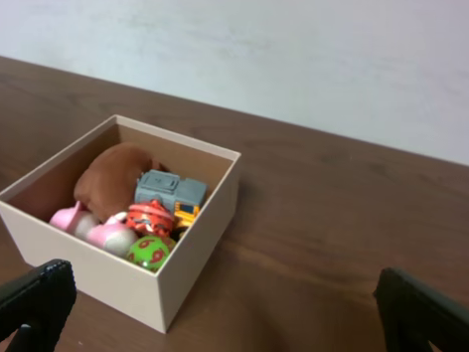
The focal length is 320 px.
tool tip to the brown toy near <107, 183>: 11.7 in
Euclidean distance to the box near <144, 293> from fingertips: 8.2 in
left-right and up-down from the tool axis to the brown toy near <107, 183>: left 5.2 in; down 3.6 in
